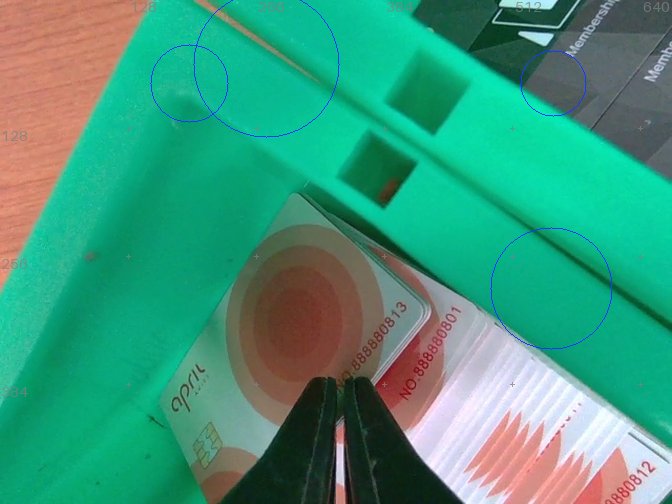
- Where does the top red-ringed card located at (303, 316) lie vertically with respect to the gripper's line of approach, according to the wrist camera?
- In the tool frame, the up-or-down offset from the tool line to the top red-ringed card located at (303, 316) is 0.012 m up.
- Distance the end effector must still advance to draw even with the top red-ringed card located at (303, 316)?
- The axial distance from the jaws to the top red-ringed card located at (303, 316) is 0.018 m.
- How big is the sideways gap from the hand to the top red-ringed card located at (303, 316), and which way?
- The arm's lateral step to align the jaws with the top red-ringed card located at (303, 316) is 0.009 m to the left.
